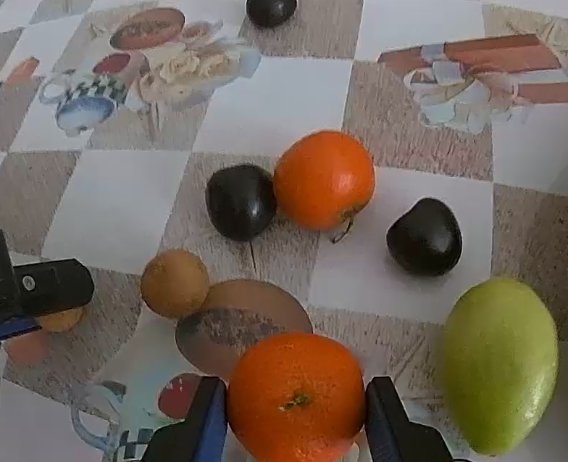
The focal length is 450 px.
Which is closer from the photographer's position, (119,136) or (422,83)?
(422,83)

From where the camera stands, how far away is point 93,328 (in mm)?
171

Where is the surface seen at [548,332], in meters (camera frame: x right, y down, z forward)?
(0.076, 0.027, 0.109)

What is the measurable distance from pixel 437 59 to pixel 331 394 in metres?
0.167

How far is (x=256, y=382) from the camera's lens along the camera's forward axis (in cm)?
11.0

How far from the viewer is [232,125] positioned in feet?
0.660

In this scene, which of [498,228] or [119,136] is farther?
[119,136]

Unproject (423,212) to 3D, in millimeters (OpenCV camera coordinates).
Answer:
(47, -7, 145)

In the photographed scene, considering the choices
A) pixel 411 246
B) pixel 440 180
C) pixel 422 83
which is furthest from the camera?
pixel 422 83

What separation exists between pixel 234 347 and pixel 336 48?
0.152 meters

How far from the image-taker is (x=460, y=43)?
0.654 feet

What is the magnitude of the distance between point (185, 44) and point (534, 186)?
0.194 m

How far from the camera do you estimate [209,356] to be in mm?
158

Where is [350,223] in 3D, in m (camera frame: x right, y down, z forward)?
(0.024, -0.003, 0.160)

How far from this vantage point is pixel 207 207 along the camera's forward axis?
0.558 feet

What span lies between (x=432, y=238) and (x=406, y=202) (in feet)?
0.099

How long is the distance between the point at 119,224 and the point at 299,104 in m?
0.098

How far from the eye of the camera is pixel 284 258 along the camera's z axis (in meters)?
0.169

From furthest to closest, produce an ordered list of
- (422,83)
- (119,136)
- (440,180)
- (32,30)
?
(32,30), (119,136), (422,83), (440,180)

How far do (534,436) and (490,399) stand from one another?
1.65 inches

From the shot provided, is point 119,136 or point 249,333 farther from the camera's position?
point 119,136

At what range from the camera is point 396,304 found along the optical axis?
0.153 meters

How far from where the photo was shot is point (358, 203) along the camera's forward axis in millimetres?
151
